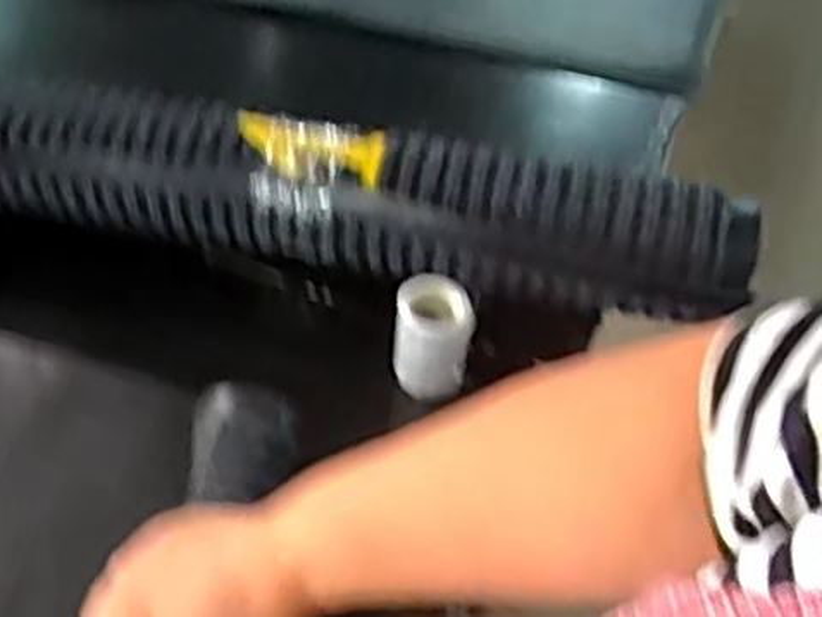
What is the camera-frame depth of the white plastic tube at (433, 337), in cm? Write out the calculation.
Opposite edges: (437, 274), (427, 401)
Real span across the line of sight ≈ 8.1 cm
Span in the image = √((437 - 427)² + (401 - 274)²) = 127 px
Focal length ≈ 1030 px
Depth = focal length · real span / span in the image = 1030 · 8.1 / 127 = 65.7 cm
